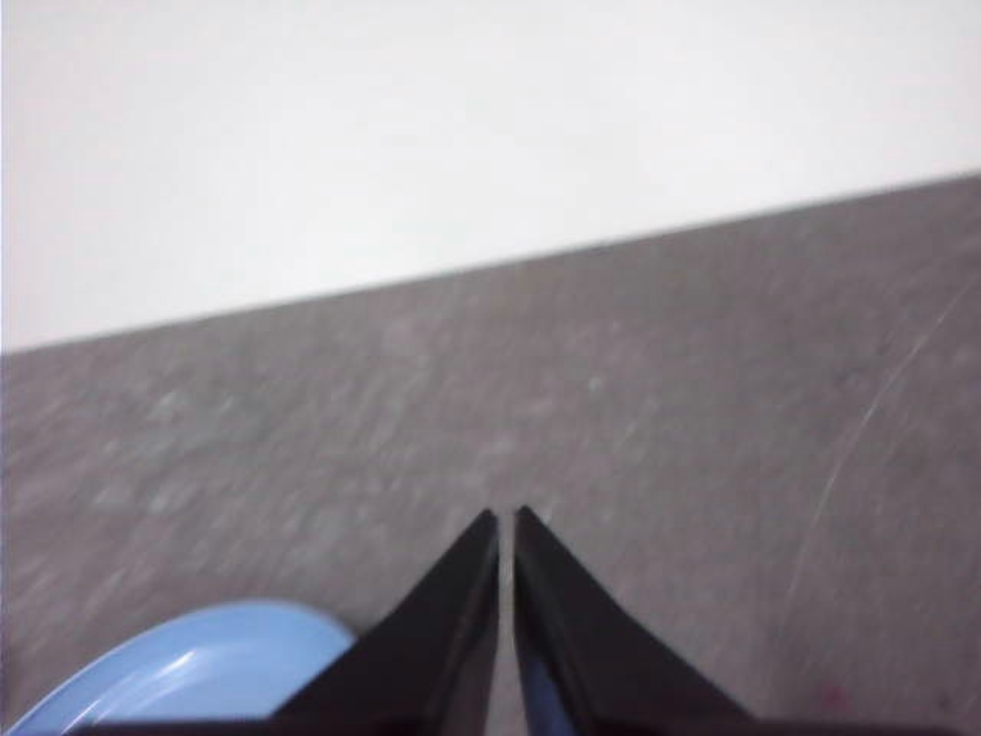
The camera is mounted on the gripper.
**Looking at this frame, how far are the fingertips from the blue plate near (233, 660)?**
28.7 cm.

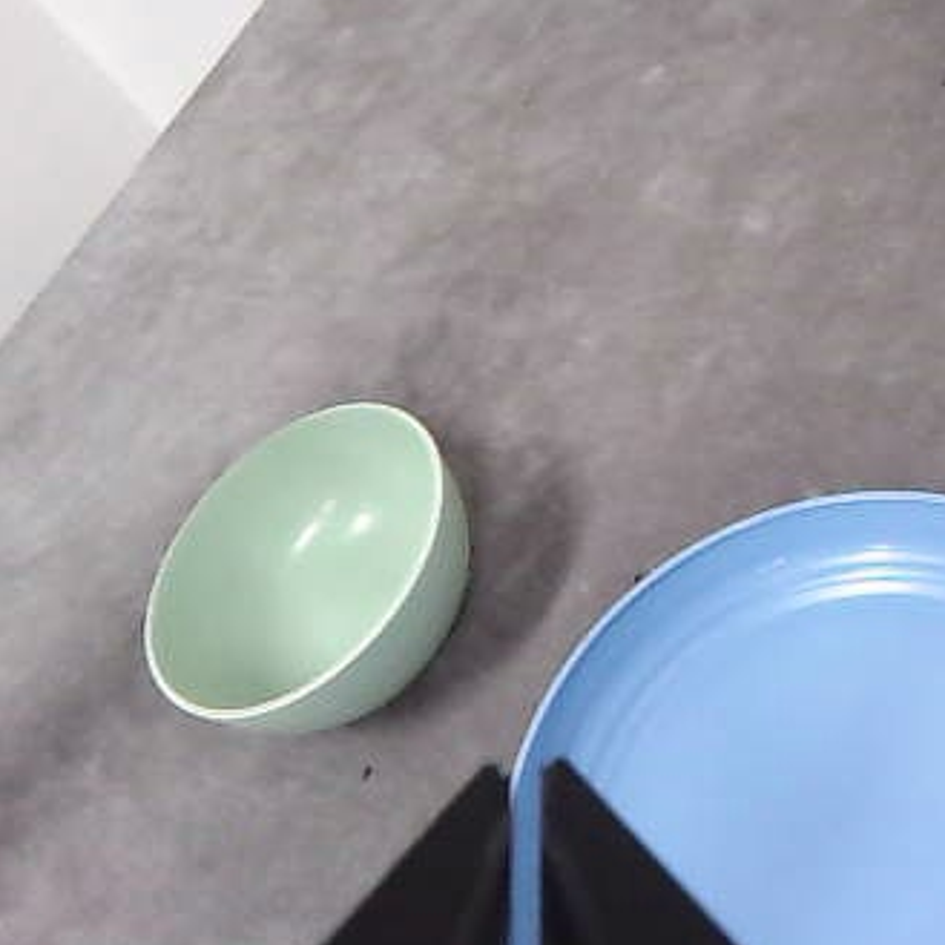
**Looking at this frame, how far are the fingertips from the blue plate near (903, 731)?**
27.5 cm.

